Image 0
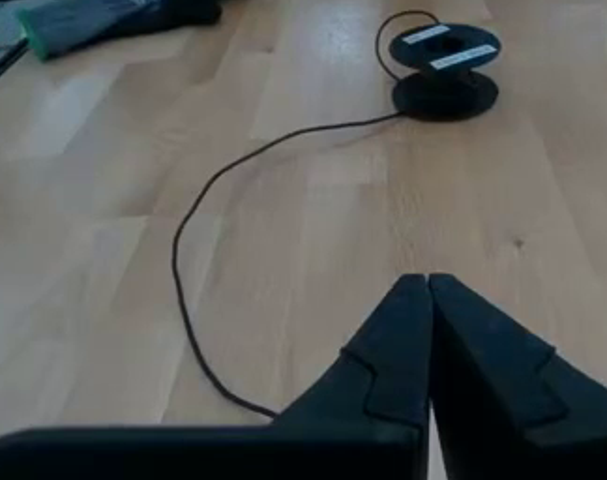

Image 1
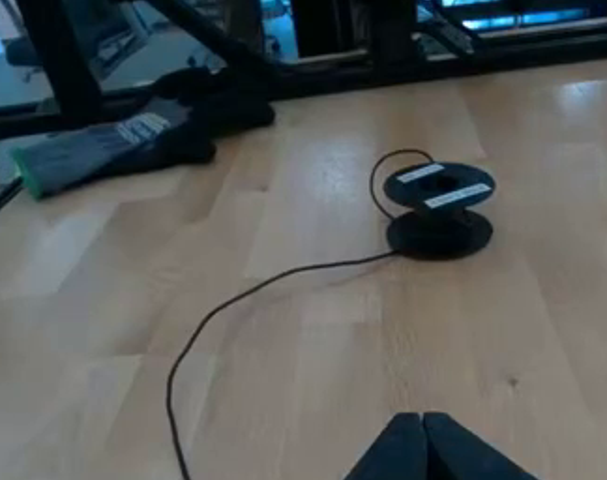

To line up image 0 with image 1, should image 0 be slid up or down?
down
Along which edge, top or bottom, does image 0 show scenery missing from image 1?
bottom
